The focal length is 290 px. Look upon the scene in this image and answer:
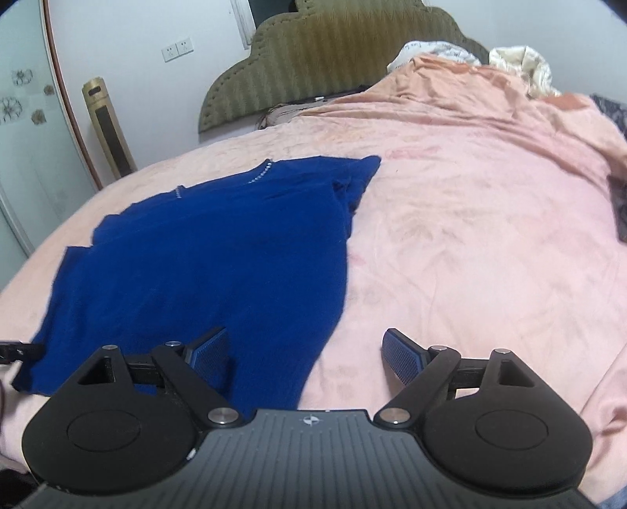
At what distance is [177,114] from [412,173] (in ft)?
5.051

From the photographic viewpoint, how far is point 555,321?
131mm

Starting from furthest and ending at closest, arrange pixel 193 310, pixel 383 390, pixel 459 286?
pixel 193 310, pixel 459 286, pixel 383 390

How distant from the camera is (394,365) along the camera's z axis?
0.119 m

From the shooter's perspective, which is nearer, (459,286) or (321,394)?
(321,394)

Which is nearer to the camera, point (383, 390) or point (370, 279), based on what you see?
point (383, 390)

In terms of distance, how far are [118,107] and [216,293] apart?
1712mm

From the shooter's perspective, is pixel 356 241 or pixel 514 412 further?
pixel 356 241

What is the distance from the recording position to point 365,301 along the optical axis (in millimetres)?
187

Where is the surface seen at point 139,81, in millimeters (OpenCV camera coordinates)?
(-975, -1012, 1181)

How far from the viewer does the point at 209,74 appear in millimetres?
1278

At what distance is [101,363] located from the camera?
0.072 m

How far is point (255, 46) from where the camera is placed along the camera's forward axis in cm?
122.2

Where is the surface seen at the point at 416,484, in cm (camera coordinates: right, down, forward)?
(1.8, 3.8, 3.6)

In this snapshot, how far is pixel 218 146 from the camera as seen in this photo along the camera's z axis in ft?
2.425

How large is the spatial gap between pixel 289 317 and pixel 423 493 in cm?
15.1

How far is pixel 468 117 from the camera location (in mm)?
429

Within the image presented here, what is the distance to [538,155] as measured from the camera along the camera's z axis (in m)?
0.296

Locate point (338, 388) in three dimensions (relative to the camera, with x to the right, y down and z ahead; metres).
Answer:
(0.013, 0.067, 0.142)

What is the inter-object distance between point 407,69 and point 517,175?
2.086 feet

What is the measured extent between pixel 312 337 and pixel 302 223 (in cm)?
11.7

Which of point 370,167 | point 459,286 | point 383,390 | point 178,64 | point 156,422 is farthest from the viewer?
point 178,64

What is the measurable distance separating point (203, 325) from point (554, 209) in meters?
0.327
